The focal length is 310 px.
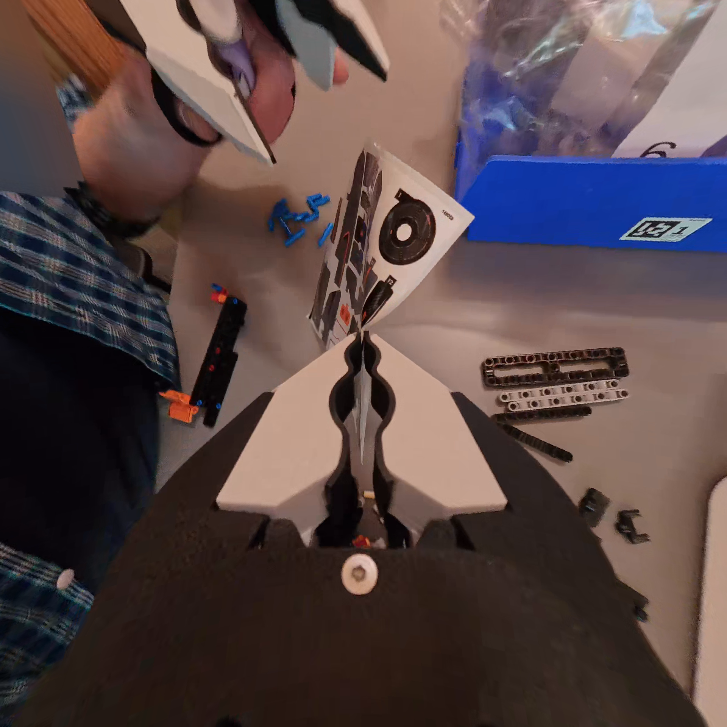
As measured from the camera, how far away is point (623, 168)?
169 millimetres

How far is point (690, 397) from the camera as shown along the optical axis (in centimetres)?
22.9

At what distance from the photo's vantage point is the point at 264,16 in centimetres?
16.6

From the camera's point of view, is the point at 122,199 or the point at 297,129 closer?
the point at 122,199

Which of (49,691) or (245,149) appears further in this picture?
(245,149)

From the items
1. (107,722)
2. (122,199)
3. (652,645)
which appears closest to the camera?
(107,722)

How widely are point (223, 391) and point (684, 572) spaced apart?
37.8 centimetres

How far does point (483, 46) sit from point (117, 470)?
43.7 cm

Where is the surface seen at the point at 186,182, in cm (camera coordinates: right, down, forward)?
(-18.2, -18.6, 31.4)

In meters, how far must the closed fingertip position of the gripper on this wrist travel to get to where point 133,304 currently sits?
0.24

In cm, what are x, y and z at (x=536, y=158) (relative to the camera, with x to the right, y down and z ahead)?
(9.8, -11.7, 17.4)

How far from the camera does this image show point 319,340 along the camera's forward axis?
0.28 m

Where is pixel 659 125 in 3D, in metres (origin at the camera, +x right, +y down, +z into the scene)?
(0.150, -0.121, 0.155)

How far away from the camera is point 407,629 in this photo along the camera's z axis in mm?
44

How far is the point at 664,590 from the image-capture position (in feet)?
0.69

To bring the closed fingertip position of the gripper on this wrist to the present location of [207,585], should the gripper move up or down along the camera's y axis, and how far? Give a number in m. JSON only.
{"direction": "down", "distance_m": 0.050}

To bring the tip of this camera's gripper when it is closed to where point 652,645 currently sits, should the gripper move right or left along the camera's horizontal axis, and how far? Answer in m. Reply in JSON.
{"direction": "right", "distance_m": 0.195}

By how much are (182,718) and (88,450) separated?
0.878ft

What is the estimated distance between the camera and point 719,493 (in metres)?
0.21

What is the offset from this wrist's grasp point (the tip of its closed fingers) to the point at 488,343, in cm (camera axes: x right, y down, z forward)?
(10.6, -0.2, 10.7)

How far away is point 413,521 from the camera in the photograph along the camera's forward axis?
0.235ft

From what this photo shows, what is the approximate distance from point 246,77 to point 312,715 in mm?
275

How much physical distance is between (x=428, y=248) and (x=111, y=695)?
0.411 ft

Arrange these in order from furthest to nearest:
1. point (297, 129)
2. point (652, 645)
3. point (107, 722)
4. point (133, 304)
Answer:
point (297, 129)
point (133, 304)
point (652, 645)
point (107, 722)

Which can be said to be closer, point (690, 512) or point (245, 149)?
point (245, 149)

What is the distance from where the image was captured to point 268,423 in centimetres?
8.3

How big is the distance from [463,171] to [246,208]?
21.9cm
